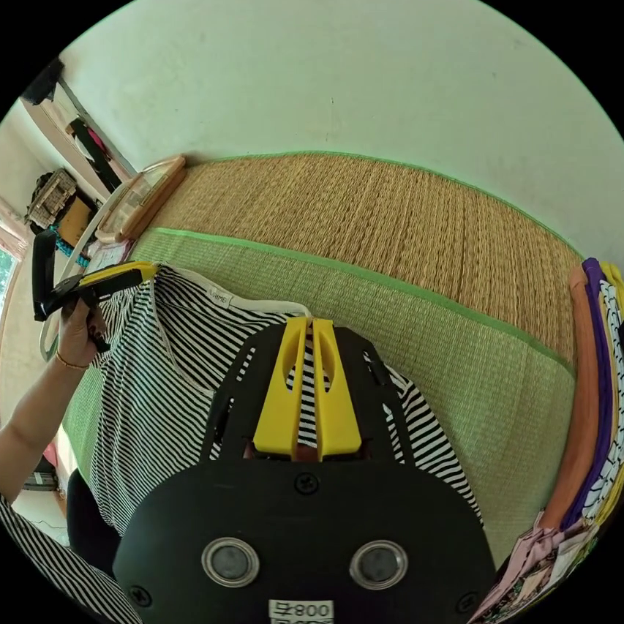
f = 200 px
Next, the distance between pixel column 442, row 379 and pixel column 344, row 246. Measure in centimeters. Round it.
approx. 24 cm
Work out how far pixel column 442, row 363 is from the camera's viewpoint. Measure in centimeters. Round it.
approx. 23 cm
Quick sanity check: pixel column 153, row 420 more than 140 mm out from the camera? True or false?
true
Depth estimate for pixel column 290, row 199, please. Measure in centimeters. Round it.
approx. 38 cm
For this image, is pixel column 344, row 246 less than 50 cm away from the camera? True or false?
true
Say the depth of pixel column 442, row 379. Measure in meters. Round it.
approx. 0.22 m
